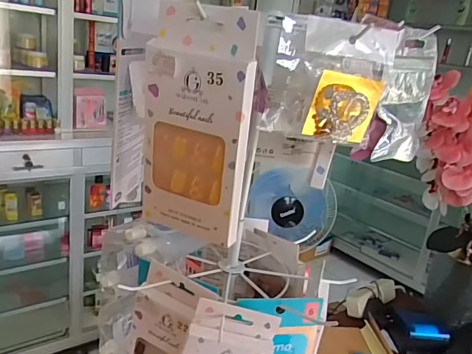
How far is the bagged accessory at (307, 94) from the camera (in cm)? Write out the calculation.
Opposite edges: (260, 60), (394, 60)
Physical size ≈ 8.4 cm
Size in the image = 394 − 260 = 134 px
Focal length ≈ 430 px
Depth = focal length × physical size ÷ size in the image = 430 × 8.4 ÷ 134 = 27.0 cm
